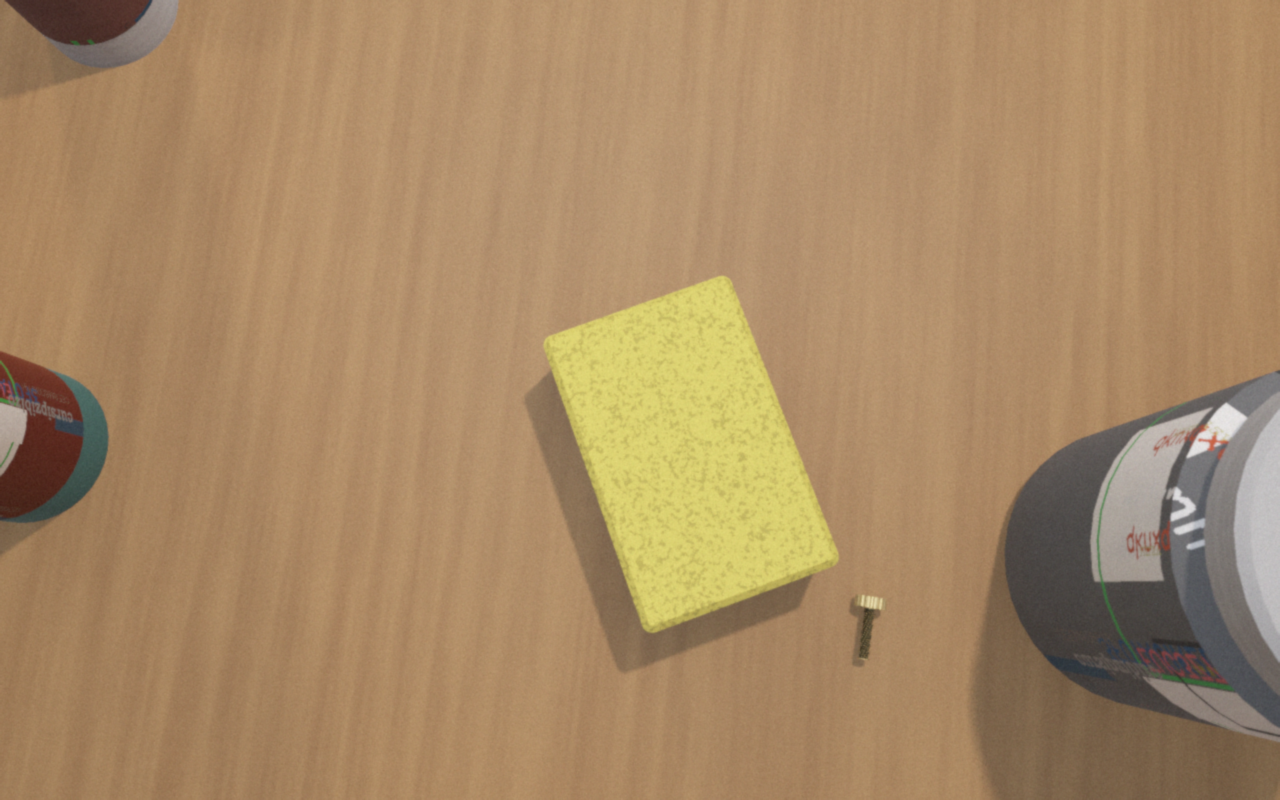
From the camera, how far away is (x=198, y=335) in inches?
13.21

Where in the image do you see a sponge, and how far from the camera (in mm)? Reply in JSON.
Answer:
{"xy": [689, 454], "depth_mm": 290}

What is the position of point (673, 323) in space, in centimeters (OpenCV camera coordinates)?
(1.0, -2.2, 29.7)

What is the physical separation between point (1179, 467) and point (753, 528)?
10.9cm

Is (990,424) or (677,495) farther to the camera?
(990,424)

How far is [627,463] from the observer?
0.29 meters

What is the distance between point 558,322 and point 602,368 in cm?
4.6

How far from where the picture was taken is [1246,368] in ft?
1.09

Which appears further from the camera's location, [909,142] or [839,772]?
[909,142]

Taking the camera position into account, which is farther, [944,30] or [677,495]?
[944,30]

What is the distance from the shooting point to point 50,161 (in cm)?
34.7

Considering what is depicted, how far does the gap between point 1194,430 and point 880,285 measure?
129 millimetres

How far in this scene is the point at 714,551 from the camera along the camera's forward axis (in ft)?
0.94

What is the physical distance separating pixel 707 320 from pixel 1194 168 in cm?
18.1

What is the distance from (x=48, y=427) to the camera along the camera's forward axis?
296mm

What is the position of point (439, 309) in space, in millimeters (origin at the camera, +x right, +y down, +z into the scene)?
(-66, -30, 336)

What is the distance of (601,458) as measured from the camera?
0.29m

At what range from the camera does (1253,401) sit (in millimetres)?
218
